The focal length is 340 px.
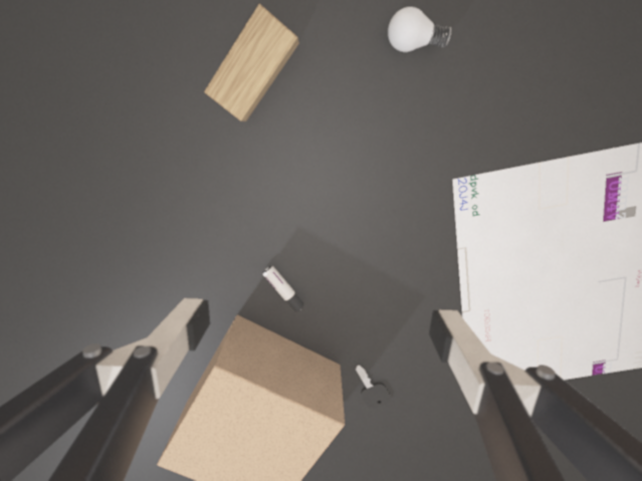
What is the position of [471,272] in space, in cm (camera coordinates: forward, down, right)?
(28.7, 2.7, 12.7)

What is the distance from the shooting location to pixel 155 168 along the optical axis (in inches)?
10.16

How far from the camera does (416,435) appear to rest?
1.131 ft

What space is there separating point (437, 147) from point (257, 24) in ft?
0.486

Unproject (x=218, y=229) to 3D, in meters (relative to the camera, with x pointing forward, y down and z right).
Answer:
(0.274, -0.009, -0.083)

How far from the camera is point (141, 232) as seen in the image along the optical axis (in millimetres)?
274

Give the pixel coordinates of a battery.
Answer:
[283,288]

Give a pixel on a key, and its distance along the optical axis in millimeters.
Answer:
[373, 391], 322 millimeters

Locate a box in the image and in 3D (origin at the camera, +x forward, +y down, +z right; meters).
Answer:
(257, 411), at (0.248, 0.124, -0.046)

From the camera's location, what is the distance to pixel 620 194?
265 mm

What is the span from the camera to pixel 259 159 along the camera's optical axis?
256 millimetres

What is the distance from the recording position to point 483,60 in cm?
23.5

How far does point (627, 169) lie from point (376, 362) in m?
0.253

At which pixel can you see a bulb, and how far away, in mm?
(416, 30), 208 mm

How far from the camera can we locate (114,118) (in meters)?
0.247

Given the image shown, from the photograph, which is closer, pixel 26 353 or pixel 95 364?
pixel 95 364

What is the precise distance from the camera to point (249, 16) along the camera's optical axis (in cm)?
22.6

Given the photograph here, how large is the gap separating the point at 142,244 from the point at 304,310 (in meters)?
0.146

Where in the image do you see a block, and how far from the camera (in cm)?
[252,64], 21.9 cm

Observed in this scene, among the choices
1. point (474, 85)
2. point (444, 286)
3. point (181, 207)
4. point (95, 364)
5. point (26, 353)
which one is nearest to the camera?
point (95, 364)

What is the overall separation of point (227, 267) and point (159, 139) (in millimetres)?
111

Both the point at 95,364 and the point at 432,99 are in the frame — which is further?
the point at 432,99
